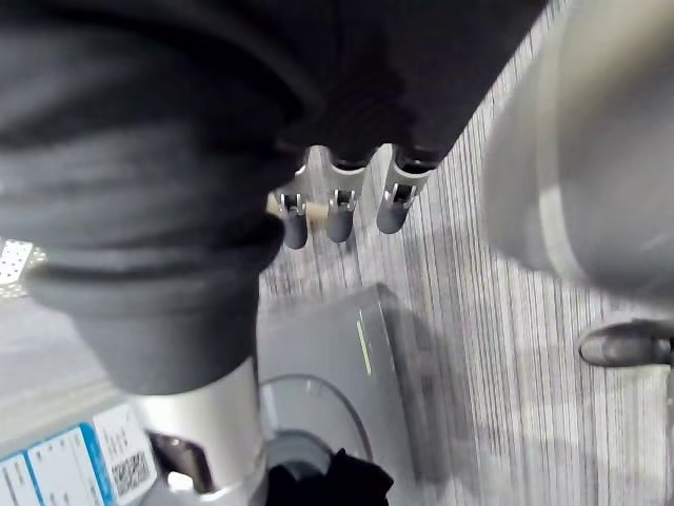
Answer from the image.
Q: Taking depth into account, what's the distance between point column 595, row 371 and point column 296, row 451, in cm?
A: approx. 50.0 centimetres
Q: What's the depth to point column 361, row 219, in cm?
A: approx. 67.8 centimetres
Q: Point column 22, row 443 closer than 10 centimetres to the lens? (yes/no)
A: no
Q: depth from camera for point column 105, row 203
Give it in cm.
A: approx. 4.1 centimetres
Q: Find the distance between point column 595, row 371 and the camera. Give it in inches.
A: approx. 20.4 inches
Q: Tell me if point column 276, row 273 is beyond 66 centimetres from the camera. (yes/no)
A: yes
